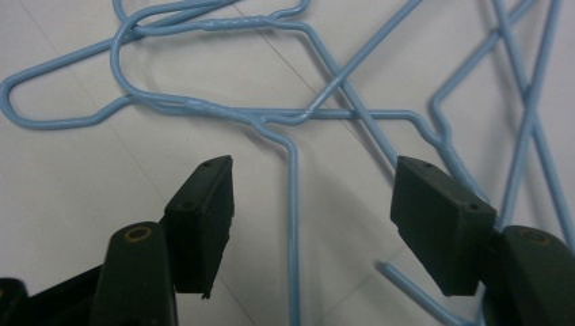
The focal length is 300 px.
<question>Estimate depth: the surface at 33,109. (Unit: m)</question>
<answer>I'd say 0.153 meters.</answer>
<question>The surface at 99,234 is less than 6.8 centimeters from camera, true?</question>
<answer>No.</answer>
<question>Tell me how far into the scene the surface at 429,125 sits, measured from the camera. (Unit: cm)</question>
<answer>Roughly 14.6 centimeters from the viewpoint.</answer>
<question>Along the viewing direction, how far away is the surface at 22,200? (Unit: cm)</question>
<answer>Roughly 14.4 centimeters from the viewpoint.</answer>
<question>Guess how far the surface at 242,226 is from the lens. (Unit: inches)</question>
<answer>Looks like 5.5 inches.</answer>
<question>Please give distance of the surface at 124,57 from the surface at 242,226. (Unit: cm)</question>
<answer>Best guess: 11.1 centimeters.</answer>
